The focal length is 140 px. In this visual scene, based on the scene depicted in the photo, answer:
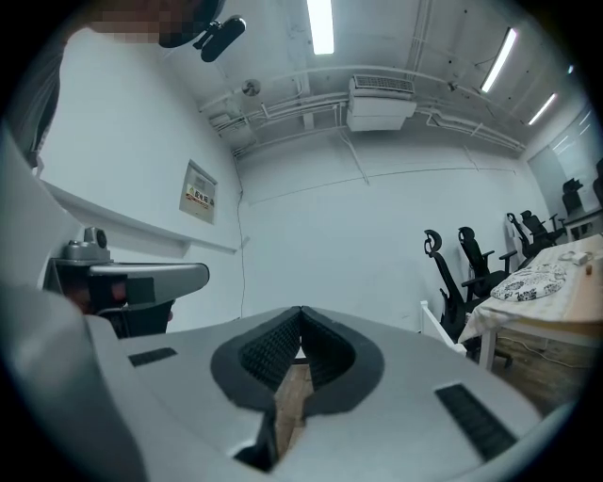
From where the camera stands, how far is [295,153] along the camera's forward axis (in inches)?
73.05

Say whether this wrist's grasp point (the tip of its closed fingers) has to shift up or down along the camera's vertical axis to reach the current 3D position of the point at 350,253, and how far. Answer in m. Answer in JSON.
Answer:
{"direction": "down", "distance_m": 0.095}

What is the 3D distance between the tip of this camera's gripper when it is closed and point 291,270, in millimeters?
1467

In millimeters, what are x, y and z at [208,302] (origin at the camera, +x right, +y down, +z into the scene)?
(-795, 542, 1048)

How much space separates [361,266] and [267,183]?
61.91 inches

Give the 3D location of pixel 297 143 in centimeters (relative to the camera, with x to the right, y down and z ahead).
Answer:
(-5.6, -143.5, 188.6)

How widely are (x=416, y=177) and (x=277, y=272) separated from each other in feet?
7.214

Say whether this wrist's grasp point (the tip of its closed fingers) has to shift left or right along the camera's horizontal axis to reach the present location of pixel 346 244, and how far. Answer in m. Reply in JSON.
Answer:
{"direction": "right", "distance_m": 0.498}

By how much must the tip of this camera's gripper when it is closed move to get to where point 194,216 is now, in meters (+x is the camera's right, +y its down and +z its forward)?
(-0.908, -0.259, 0.947)

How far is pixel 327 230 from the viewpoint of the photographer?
1.576m

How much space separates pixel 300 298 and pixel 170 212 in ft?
4.609

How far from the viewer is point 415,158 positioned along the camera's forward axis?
5.191 ft

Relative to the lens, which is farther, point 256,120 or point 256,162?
point 256,162

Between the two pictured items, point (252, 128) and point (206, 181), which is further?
point (252, 128)

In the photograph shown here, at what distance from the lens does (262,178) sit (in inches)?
72.98

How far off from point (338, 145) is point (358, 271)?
68.03 inches

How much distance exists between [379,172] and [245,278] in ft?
7.033

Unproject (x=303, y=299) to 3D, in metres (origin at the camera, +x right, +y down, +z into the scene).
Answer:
(0.030, 0.640, 1.455)

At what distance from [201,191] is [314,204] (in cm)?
122.2

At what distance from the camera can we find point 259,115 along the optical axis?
1.407 m

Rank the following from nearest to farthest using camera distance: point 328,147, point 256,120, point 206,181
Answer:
1. point 206,181
2. point 256,120
3. point 328,147

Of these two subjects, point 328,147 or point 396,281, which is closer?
point 396,281

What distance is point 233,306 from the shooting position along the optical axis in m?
1.344

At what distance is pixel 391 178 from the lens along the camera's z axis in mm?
1583

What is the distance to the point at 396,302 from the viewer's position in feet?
4.214

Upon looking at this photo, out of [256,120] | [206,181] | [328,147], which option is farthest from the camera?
[328,147]

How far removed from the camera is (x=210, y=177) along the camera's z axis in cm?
129.5
